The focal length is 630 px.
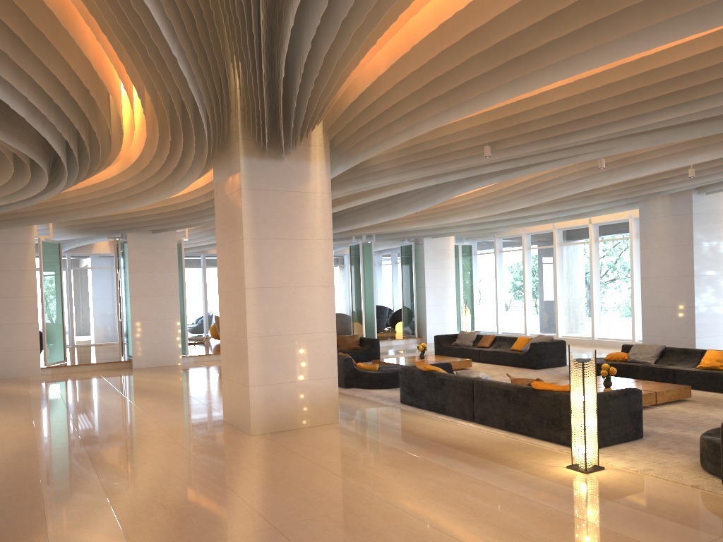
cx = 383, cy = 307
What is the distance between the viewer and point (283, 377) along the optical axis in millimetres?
8152

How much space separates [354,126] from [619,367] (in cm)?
673

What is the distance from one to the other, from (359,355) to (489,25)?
11.2 meters

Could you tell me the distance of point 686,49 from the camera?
5.78m

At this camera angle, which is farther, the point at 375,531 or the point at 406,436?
the point at 406,436

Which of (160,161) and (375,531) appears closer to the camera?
(375,531)

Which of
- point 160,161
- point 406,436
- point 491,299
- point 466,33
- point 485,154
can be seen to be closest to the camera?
point 466,33

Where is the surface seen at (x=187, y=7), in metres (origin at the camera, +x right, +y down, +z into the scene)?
(-1.40, -2.14, 4.46)

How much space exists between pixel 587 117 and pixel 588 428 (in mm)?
3607

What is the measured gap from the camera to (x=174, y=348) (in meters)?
16.7

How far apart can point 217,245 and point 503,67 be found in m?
4.95

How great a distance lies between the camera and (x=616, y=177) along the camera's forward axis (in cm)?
1072

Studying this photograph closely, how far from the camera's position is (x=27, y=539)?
4706 millimetres

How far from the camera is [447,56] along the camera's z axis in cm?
565

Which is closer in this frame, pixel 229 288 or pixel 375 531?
pixel 375 531

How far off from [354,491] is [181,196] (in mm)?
9578

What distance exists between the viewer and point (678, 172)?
11.1 m

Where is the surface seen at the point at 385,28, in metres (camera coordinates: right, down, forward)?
(0.02, -2.30, 5.17)

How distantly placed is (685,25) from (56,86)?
5464 millimetres

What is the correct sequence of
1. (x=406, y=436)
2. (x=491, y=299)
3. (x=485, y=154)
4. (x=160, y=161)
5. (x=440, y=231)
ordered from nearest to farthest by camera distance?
(x=406, y=436)
(x=485, y=154)
(x=160, y=161)
(x=440, y=231)
(x=491, y=299)

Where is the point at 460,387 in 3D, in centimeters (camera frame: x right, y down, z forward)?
(104, 107, 838)

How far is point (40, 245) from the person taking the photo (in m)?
15.4

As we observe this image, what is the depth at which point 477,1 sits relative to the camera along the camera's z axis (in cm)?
494
